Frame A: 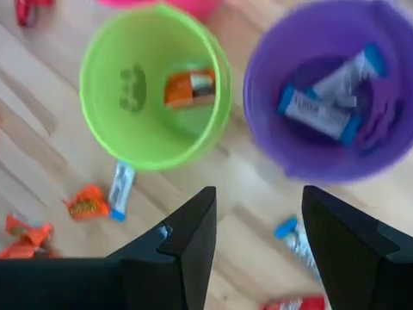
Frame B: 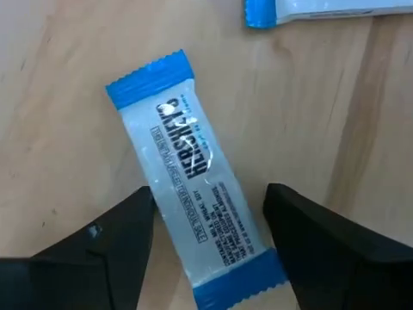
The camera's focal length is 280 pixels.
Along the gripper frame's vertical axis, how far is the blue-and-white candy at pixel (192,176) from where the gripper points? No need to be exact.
Up 13 mm
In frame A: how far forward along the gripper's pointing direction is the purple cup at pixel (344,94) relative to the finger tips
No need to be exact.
221 mm
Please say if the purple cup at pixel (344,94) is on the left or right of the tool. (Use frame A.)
Right
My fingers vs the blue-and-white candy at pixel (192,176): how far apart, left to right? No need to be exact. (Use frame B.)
Left 10 mm
